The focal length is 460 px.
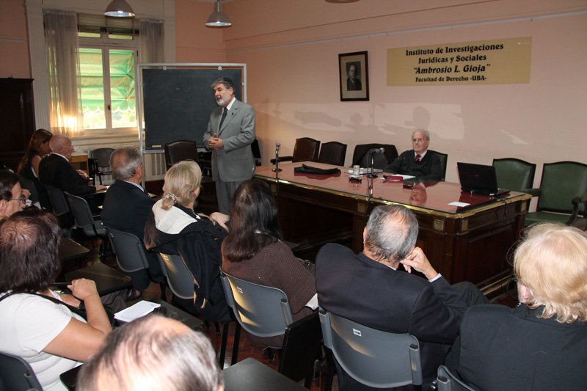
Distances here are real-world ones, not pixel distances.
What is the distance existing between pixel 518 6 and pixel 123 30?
6066mm

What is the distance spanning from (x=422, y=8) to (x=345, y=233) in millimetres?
2833

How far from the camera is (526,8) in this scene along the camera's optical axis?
4.70 m

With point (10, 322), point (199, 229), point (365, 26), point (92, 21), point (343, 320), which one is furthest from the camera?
point (92, 21)

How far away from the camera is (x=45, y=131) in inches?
189

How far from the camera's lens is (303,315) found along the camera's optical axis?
2314 millimetres

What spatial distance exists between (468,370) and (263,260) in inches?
40.3

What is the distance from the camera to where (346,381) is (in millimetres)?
1960

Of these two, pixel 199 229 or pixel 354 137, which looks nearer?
pixel 199 229

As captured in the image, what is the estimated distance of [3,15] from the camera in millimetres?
6730

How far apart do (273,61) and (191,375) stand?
7.67 metres

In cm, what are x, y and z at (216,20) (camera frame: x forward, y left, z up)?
(642, 107, 242)

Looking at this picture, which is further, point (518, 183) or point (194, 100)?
point (194, 100)

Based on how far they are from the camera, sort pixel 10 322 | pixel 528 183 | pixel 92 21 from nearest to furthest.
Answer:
pixel 10 322, pixel 528 183, pixel 92 21

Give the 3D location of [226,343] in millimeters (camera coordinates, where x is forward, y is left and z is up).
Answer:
(2760, 399, -880)

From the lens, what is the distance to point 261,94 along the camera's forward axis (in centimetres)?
834

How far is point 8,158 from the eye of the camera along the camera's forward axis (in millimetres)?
6543

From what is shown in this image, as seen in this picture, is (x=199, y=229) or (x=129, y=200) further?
(x=129, y=200)

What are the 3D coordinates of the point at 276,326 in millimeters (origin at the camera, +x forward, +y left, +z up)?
(2236, 79, -632)

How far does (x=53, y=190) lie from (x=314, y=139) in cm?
387

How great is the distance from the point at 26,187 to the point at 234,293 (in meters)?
3.38

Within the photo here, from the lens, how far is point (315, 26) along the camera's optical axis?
22.9 ft

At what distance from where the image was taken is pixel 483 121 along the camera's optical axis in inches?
203
